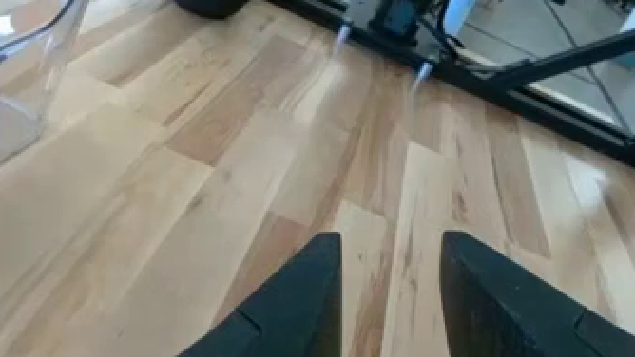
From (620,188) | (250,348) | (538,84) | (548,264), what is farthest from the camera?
(538,84)

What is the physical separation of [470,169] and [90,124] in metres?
0.335

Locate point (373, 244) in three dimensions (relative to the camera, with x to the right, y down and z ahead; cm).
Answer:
(3.8, 4.4, 41.6)

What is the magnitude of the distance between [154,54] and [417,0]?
0.338 metres

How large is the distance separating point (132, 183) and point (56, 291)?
9.6 cm

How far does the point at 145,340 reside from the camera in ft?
0.941

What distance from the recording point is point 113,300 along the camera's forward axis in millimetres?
298

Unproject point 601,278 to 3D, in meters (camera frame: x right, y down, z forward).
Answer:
(0.233, 0.082, 0.496)

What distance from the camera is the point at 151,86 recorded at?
1.558 ft

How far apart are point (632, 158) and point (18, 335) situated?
73.6cm

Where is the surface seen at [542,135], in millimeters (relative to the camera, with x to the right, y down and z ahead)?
(271, -52, 728)

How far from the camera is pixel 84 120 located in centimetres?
40.6

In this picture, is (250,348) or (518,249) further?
(518,249)

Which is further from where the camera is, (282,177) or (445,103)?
(445,103)

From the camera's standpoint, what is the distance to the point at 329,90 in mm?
598

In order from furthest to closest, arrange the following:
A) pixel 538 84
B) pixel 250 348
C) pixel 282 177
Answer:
pixel 538 84, pixel 282 177, pixel 250 348

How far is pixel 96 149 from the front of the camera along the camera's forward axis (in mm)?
386

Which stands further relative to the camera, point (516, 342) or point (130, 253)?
point (130, 253)

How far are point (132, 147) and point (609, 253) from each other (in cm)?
41.3

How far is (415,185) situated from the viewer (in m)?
0.504

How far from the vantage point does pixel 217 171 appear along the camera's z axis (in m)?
0.415

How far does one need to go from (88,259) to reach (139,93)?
0.179 metres

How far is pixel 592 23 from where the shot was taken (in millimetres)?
3602
